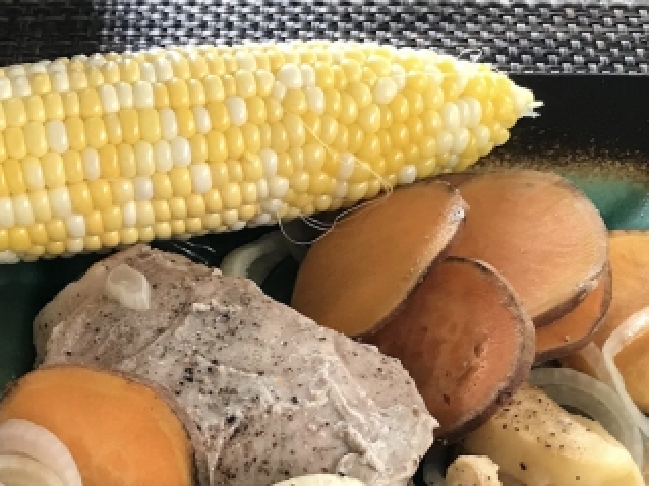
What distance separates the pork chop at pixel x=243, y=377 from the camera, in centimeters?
41.1 cm
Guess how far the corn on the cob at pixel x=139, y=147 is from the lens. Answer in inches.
17.5 in
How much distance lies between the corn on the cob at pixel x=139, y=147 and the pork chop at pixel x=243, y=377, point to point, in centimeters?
7.4 cm
